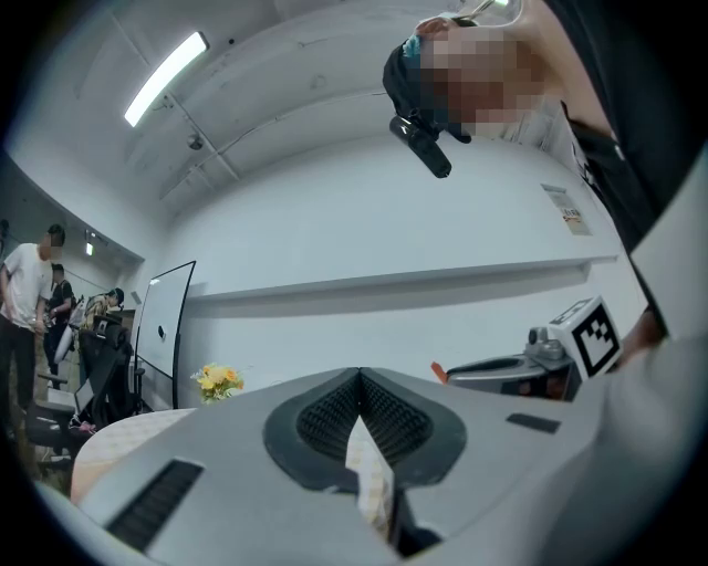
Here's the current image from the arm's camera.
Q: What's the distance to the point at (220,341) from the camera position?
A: The camera is 1063mm from the point at (220,341).
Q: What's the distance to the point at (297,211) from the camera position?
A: The camera is 1125mm from the point at (297,211).
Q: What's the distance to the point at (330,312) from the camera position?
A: The camera is 963mm from the point at (330,312).
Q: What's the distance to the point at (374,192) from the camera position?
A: The camera is 1044mm from the point at (374,192).
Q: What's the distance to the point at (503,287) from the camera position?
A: The camera is 783mm from the point at (503,287).
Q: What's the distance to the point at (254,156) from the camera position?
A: The camera is 1427mm from the point at (254,156).
